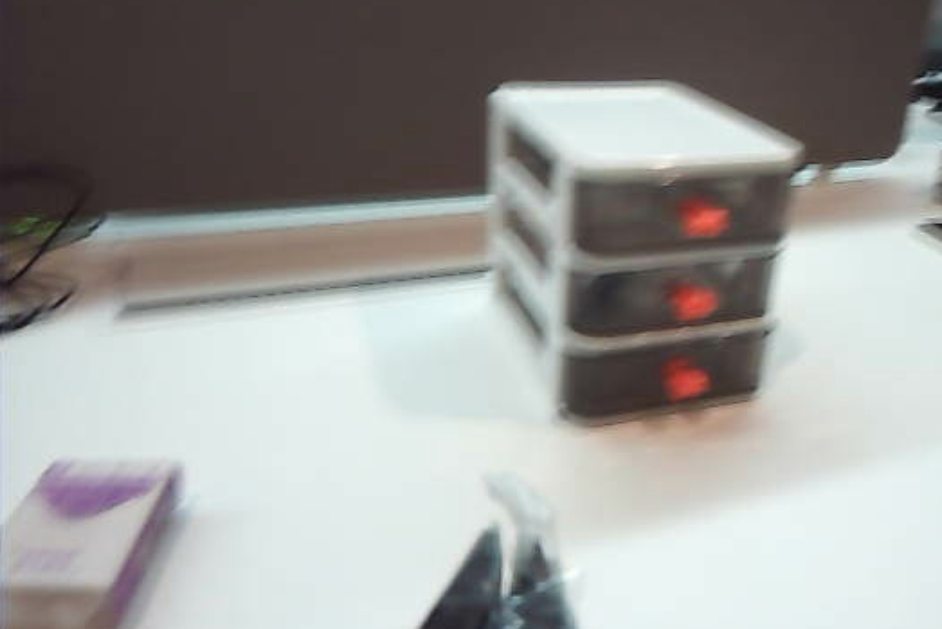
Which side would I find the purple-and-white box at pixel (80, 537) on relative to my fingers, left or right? left
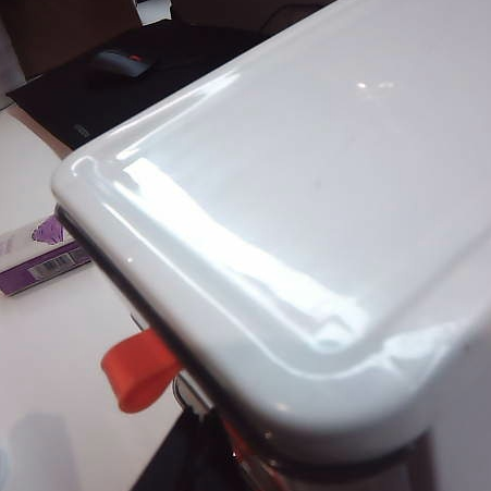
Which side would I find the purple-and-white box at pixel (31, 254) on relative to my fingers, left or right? left
